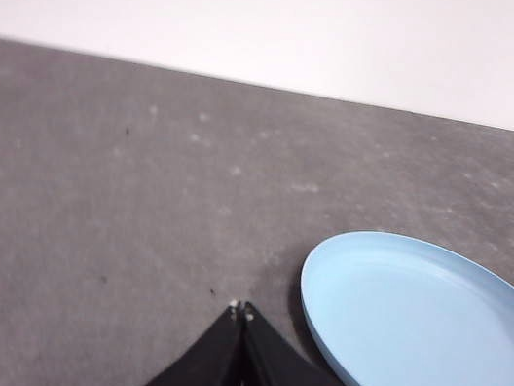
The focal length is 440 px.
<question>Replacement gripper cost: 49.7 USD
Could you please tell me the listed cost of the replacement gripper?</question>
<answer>49.7 USD</answer>
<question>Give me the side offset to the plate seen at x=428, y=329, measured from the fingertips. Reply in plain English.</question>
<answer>Roughly 5.4 inches to the right for the plate seen at x=428, y=329.</answer>
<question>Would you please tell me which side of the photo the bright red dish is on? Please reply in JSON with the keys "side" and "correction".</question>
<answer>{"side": "right", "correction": "The dish is light blue, not bright red."}</answer>
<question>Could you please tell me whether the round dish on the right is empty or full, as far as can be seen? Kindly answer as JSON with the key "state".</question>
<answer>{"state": "empty"}</answer>
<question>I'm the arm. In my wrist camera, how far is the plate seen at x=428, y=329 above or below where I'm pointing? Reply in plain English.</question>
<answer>You need 4.5 inches down.</answer>
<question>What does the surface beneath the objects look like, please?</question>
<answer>A dark grey, mottled surface</answer>
